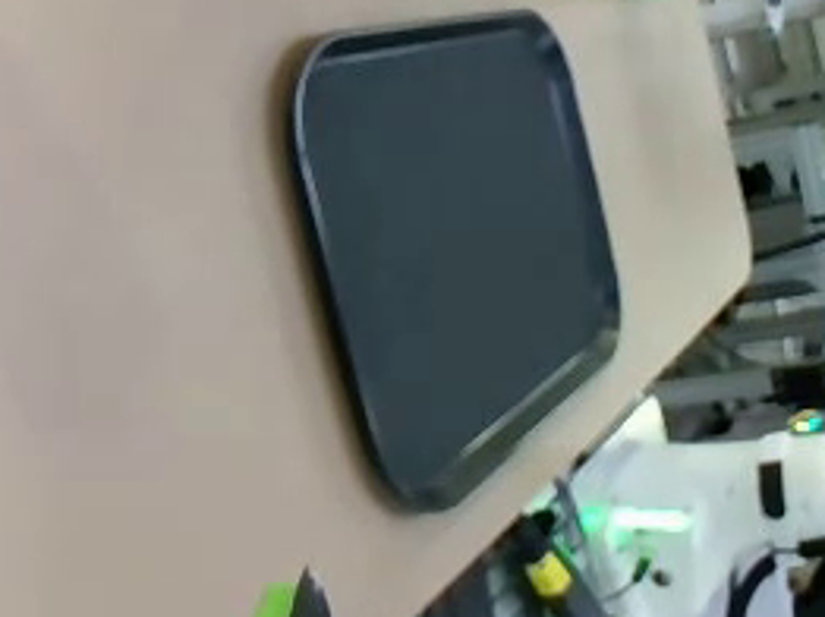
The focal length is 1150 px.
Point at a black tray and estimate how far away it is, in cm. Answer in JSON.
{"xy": [445, 177], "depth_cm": 68.5}
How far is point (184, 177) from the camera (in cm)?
48.5
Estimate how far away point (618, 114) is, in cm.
96.3
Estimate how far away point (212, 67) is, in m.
0.513
